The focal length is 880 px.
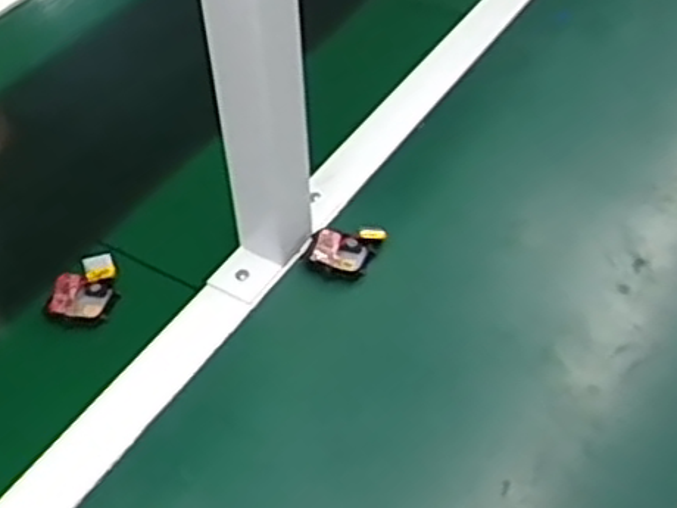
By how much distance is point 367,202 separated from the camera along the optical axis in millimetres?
643

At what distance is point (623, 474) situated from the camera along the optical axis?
19.93 inches

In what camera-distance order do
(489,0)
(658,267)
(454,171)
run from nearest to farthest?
(658,267) < (454,171) < (489,0)

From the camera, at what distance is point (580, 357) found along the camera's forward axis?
1.861 ft

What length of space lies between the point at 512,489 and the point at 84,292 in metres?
0.31

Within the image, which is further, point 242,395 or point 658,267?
point 658,267

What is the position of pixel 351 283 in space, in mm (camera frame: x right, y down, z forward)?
(9, 20, 603)

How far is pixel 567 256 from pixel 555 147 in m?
0.12

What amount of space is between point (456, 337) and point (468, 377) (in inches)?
1.21

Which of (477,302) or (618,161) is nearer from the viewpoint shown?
(477,302)

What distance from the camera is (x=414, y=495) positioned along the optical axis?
1.669ft

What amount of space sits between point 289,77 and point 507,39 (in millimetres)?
314

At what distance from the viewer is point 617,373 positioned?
0.56 meters

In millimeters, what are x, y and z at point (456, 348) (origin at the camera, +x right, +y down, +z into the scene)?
(78, 62, 576)

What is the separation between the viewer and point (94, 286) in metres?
0.60

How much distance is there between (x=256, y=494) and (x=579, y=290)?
0.854ft

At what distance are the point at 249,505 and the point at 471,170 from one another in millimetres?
325

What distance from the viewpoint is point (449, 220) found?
2.153 feet

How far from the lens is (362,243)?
2.023 ft

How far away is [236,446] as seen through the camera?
1.713 feet

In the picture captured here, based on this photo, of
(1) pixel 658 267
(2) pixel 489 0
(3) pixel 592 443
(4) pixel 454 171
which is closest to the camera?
(3) pixel 592 443

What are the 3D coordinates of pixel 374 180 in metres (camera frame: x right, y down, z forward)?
(0.027, -0.056, 0.666)

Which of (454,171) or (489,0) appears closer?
(454,171)
